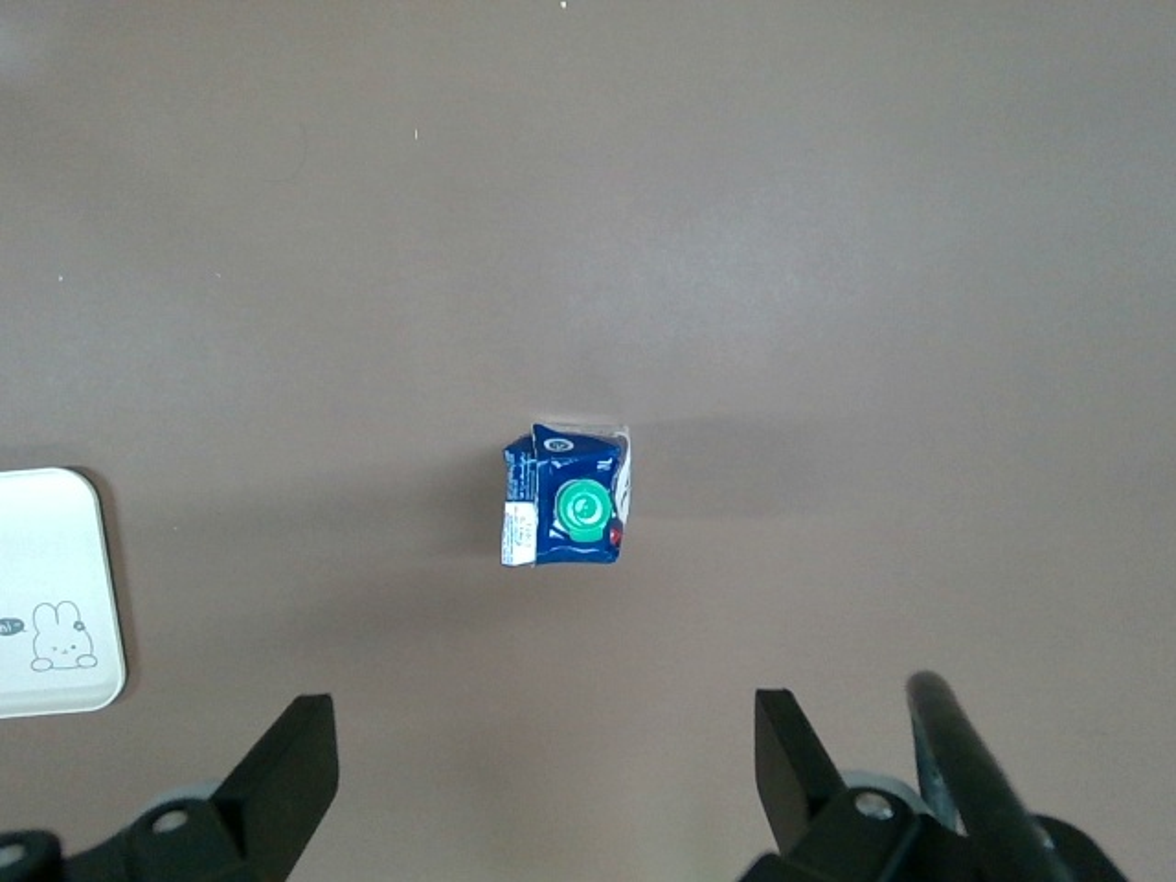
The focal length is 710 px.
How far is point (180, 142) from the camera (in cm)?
58.7
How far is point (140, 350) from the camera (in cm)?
60.6
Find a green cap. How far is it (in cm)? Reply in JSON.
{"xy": [581, 500], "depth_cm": 40.6}
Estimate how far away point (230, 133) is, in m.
0.586
